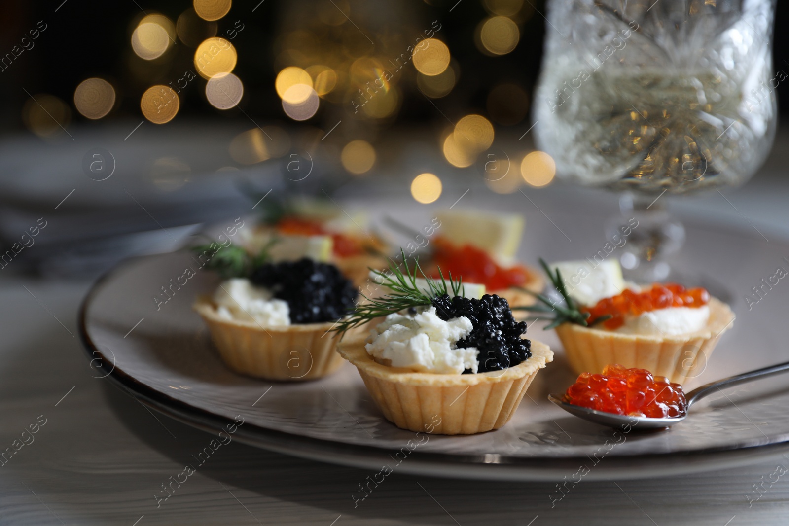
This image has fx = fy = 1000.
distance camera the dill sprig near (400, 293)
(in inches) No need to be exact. 10 inches.
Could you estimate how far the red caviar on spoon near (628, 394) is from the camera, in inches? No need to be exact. 9 inches.
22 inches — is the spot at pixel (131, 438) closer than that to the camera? Yes.
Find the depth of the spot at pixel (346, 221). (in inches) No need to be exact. 14 inches.
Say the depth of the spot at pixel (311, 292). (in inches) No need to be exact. 11 inches.
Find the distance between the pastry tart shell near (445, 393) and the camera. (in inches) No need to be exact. 9 inches.
